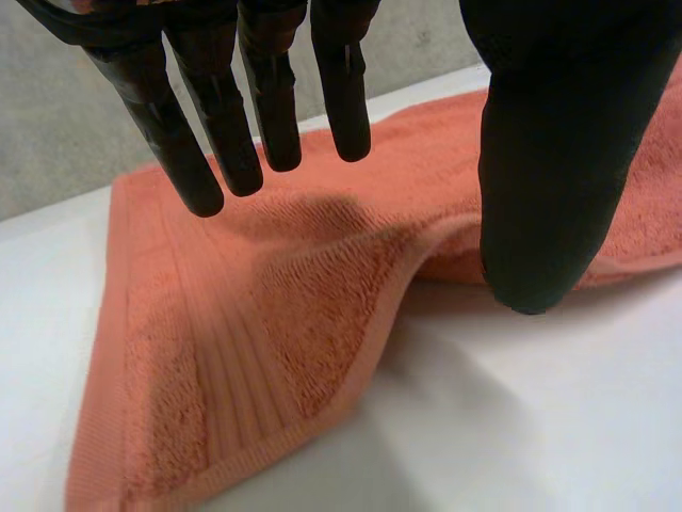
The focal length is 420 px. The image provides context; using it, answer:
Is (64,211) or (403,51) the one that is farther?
(403,51)

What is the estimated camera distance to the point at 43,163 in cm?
57.3

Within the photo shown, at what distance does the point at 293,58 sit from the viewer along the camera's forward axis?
2.130ft

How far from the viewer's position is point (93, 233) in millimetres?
420

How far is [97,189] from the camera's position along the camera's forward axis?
1.997 ft

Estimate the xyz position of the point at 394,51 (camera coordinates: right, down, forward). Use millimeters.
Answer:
(90, -353, 706)

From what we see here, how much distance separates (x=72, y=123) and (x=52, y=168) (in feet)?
0.227

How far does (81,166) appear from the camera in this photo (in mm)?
592

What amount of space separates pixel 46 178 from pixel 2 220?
82mm

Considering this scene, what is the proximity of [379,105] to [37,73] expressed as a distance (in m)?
0.468

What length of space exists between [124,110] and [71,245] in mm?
274

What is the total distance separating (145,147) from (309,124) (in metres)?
0.246

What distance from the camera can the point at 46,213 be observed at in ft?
1.795

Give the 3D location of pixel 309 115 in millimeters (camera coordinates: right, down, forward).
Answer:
(-54, -238, 690)

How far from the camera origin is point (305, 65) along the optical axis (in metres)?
0.659

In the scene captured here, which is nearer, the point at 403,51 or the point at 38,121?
the point at 38,121

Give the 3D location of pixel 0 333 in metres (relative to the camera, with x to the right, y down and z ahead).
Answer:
(-0.236, 0.051, 0.286)

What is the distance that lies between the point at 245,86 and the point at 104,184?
254 mm

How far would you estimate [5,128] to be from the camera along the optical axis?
0.544m

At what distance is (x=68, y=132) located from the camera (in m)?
0.571
